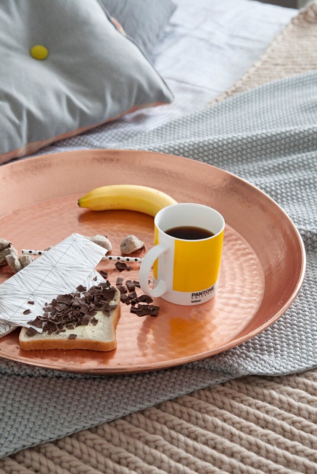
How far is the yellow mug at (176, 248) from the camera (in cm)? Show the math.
Opposite edges: (182, 203), (182, 305)
Physical size: about 16.7 cm
Size in the image = 305 - 203 = 102 px
Focal length: about 490 px
Depth = focal length * physical size / size in the image = 490 * 16.7 / 102 = 80.2 cm
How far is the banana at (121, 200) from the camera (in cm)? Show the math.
Opposite edges: (85, 195), (175, 203)
Physical size: about 19.2 cm
Size in the image = sqrt((175 - 85)^2 + (203 - 195)^2) = 90 px
Depth = focal length * physical size / size in the image = 490 * 19.2 / 90 = 104.5 cm
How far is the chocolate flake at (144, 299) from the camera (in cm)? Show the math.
Opposite edges: (136, 298), (152, 300)
Physical size: about 2.8 cm
Size in the image = sqrt((152 - 136)^2 + (300 - 298)^2) = 16 px
Depth = focal length * physical size / size in the image = 490 * 2.8 / 16 = 85.8 cm
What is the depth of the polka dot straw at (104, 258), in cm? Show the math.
Opposite edges: (21, 252), (142, 260)
Physical size: about 22.3 cm
Size in the image = sqrt((142 - 21)^2 + (260 - 252)^2) = 121 px
Depth = focal length * physical size / size in the image = 490 * 22.3 / 121 = 90.3 cm
